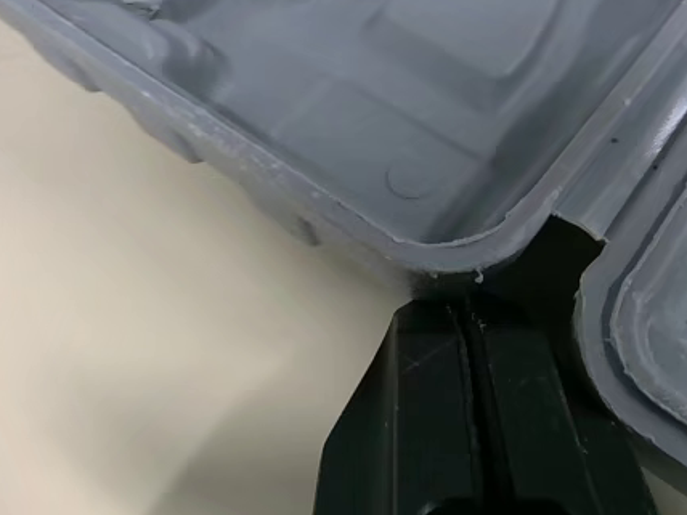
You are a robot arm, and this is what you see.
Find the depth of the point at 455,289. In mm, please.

The range from the camera to the point at 455,289 is 78 mm.

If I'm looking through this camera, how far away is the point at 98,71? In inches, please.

Relative to the camera, the point at 98,71 sits at a depth of 3.9 in.

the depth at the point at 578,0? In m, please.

Along the camera's viewing axis, the point at 578,0 is 0.117 m out.

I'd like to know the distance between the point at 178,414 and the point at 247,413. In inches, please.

The estimated distance from the point at 247,413 to the point at 178,414 is 0.4 in.

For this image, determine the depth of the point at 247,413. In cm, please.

The distance from the camera to the point at 247,413 is 9.5 cm.

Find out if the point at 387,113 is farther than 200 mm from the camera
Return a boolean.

false

